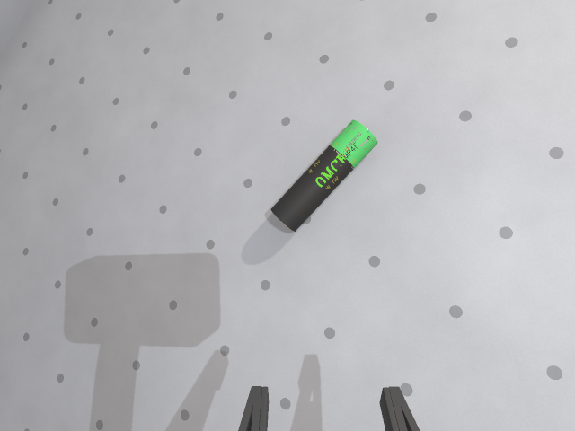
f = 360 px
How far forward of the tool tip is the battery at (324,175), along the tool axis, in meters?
Around 0.104 m
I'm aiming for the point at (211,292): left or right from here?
Left
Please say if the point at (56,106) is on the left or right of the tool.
Left
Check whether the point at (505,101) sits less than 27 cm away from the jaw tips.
Yes
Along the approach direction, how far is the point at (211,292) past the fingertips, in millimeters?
Around 93 mm
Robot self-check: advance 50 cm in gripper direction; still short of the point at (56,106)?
No
